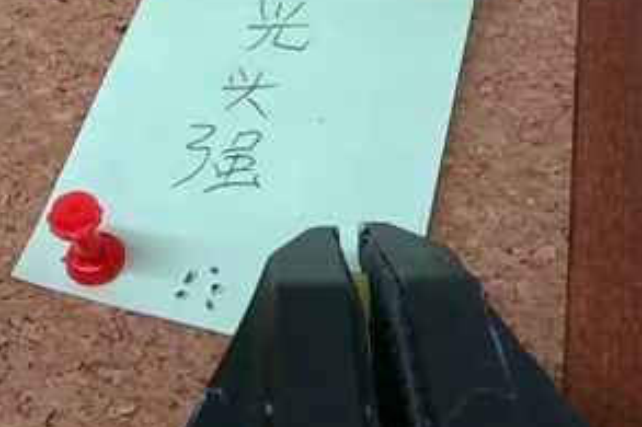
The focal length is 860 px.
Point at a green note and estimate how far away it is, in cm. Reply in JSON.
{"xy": [277, 99], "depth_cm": 12.7}
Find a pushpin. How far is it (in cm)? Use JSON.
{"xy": [95, 252], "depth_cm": 11.0}
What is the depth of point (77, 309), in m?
0.109
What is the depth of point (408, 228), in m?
0.114
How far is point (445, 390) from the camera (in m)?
0.066
